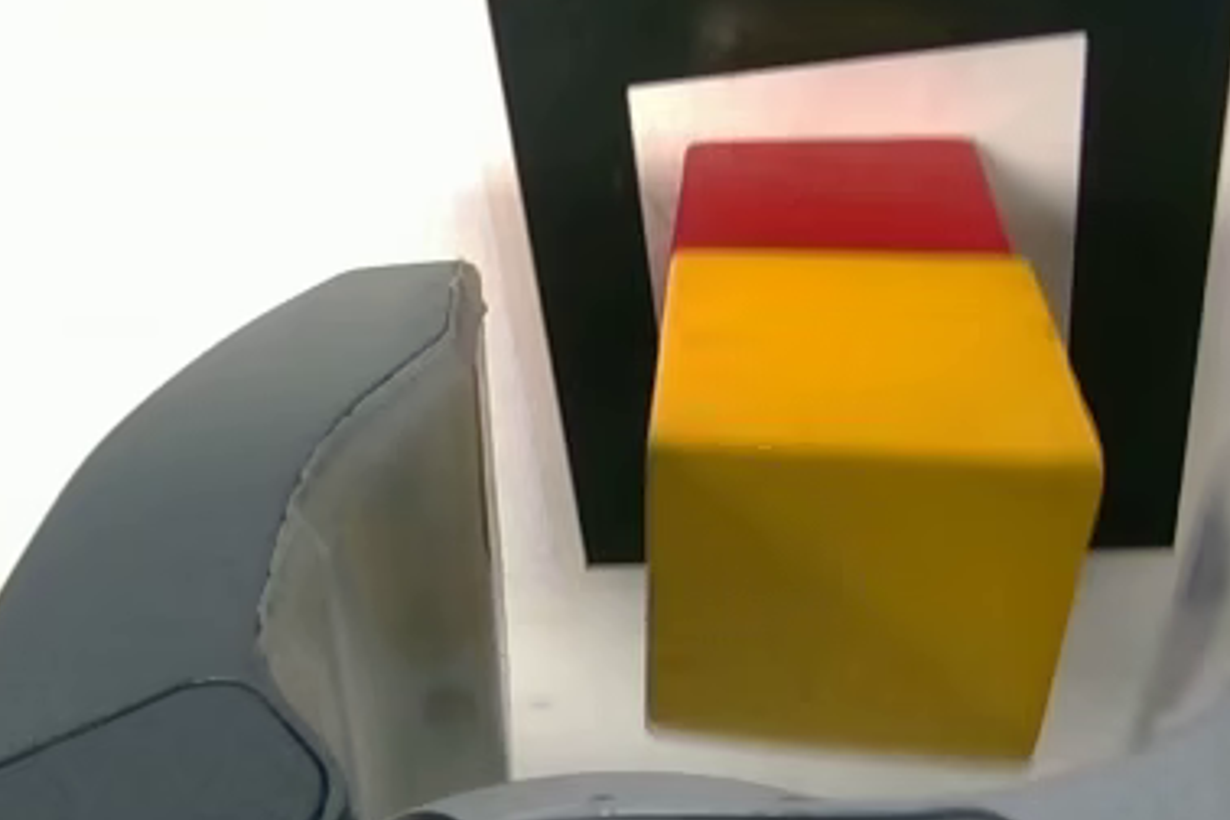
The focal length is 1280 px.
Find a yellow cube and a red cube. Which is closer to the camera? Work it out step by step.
Yellow cube: pixel (863, 492), depth ~ 11.7 cm
Red cube: pixel (837, 193), depth ~ 16.5 cm
Compare the depths: 11.7 < 16.5
Closer to the camera: yellow cube
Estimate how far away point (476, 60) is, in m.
0.18
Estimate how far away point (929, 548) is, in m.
0.12
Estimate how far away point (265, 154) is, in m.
0.20
